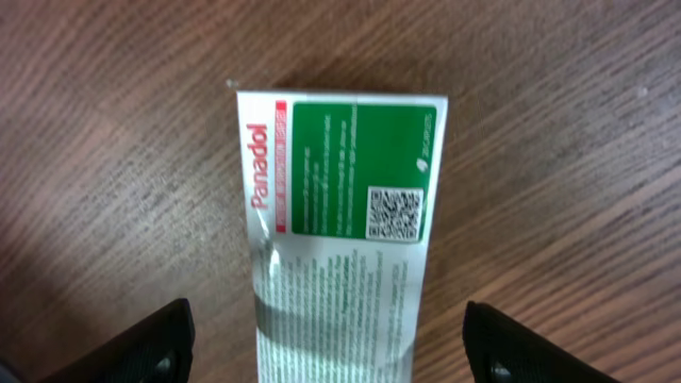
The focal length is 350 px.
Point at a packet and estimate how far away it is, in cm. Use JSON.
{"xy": [342, 150], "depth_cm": 8.4}
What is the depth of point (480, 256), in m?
0.118
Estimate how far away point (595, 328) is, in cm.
12.2
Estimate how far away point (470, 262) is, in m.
0.119
